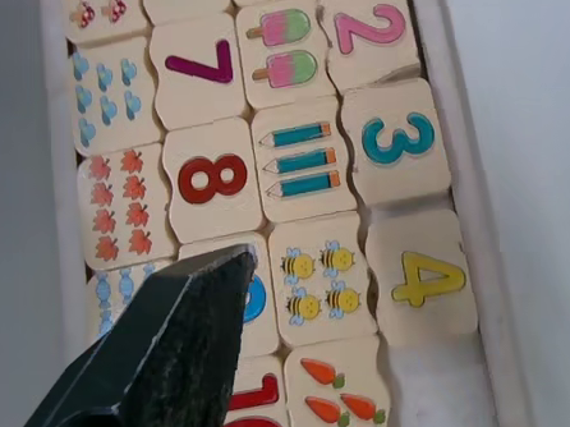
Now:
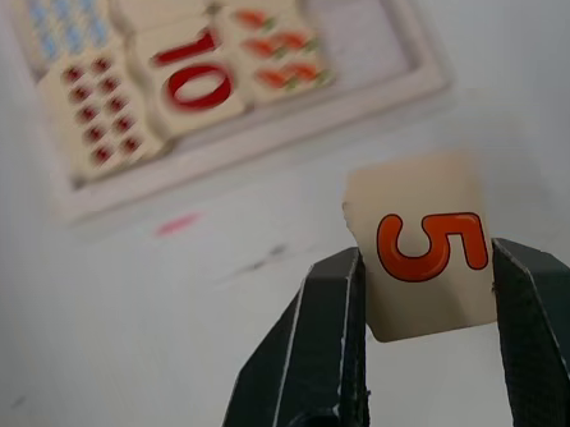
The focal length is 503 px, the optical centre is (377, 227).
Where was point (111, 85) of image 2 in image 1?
hidden
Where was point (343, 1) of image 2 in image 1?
[431, 362]
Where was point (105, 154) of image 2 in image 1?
out of view
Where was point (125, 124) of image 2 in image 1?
out of view
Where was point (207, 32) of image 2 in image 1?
[271, 380]
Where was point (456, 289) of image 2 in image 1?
out of view
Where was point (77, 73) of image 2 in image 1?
hidden
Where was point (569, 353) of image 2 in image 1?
on the gripper
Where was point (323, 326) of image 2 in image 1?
on the gripper
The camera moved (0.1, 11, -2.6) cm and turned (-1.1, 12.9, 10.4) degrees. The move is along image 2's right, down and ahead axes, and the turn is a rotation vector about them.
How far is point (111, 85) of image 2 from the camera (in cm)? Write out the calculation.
Match in image 1: hidden, so can't triangulate
Depth by eye ≈ 15.2 cm
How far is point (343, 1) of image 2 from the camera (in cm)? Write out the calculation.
Match in image 1: (431, 362)
Lens distortion: small
With the camera's turn undone = (431, 362) rotated by (1.1, -12.9, -10.4) degrees = (340, 350)
Shift in y = 350 − 1 = 349 px
Pixels from centre = 350 − 227 = 123 px
Depth = (focal length × move down − pixels from centre × move ahead) / shift = (503 × 11 − 123 × (-2.6)) / 349 = (5533 − (-319.8)) / 349 = 5852.8 / 349 = 16.8 cm
